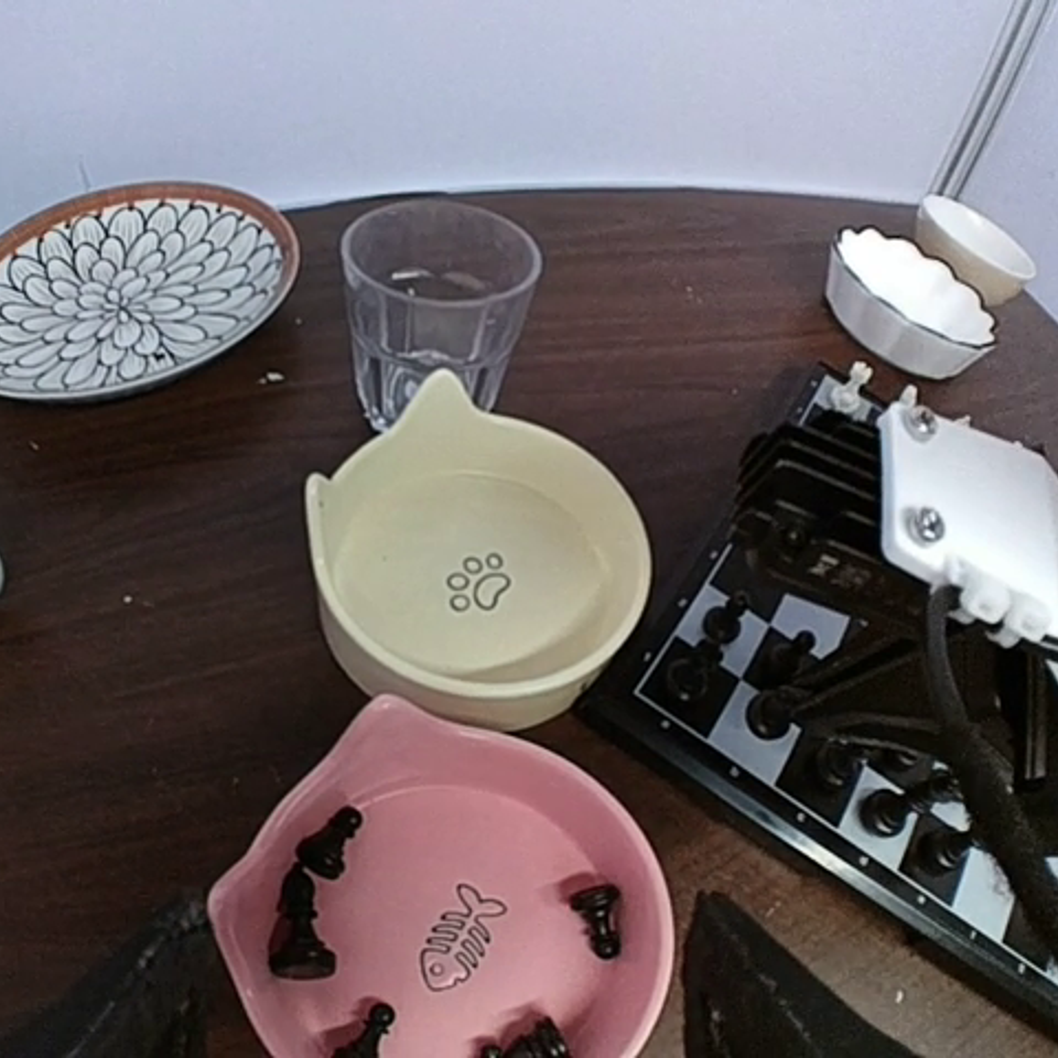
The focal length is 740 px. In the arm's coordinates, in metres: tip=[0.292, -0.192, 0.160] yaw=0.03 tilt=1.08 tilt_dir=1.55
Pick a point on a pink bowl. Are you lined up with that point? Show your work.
Pink bowl: at (483, 825)
Going straight down, the gripper lands at: (404, 992)
Offset right in the picture ≈ 0.025 m
Offset up in the picture ≈ 0.057 m
Picture right, in the arm's axes = (cos(yaw), sin(yaw)) = (cos(0.03), sin(0.03)) = (1.000, 0.030)
Picture up, in the arm's axes = (-sin(yaw), cos(yaw)) = (-0.030, 1.000)
Move = offset right · picture right + offset up · picture up = 0.025 · (1.000, 0.030) + 0.057 · (-0.030, 1.000) = (0.023, 0.058) m
Target = tip + move = (0.292, -0.192) + (0.023, 0.058) = (0.315, -0.134) m
Distance to move = √(0.023² + 0.058²) = 0.062 m
Lined up (within 0.02 m)? 0.062 ≥ 0.02, so no
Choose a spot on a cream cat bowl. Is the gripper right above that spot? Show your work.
Cream cat bowl: at (479, 549)
Going straight down, the gripper lands at: (404, 992)
Offset right in the picture ≈ 0.024 m
Offset up in the picture ≈ 0.170 m
Picture right, in the arm's axes = (cos(yaw), sin(yaw)) = (cos(0.03), sin(0.03)) = (1.000, 0.030)
Picture up, in the arm's axes = (-sin(yaw), cos(yaw)) = (-0.030, 1.000)
Move = offset right · picture right + offset up · picture up = 0.024 · (1.000, 0.030) + 0.170 · (-0.030, 1.000) = (0.019, 0.171) m
Target = tip + move = (0.292, -0.192) + (0.019, 0.171) = (0.311, -0.021) m
Distance to move = √(0.019² + 0.171²) = 0.172 m
Lined up (within 0.02 m)? 0.172 ≥ 0.02, so no
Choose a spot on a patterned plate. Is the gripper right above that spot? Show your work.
Patterned plate: at (122, 287)
Going straight down, the gripper lands at: (404, 992)
Offset right in the picture ≈ -0.184 m
Offset up in the picture ≈ 0.345 m
Picture right, in the arm's axes = (cos(yaw), sin(yaw)) = (cos(0.03), sin(0.03)) = (1.000, 0.030)
Picture up, in the arm's axes = (-sin(yaw), cos(yaw)) = (-0.030, 1.000)
Move = offset right · picture right + offset up · picture up = -0.184 · (1.000, 0.030) + 0.345 · (-0.030, 1.000) = (-0.194, 0.339) m
Target = tip + move = (0.292, -0.192) + (-0.194, 0.339) = (0.098, 0.147) m
Distance to move = √((-0.194)² + 0.339²) = 0.391 m
Lined up (within 0.02 m)? 0.391 ≥ 0.02, so no
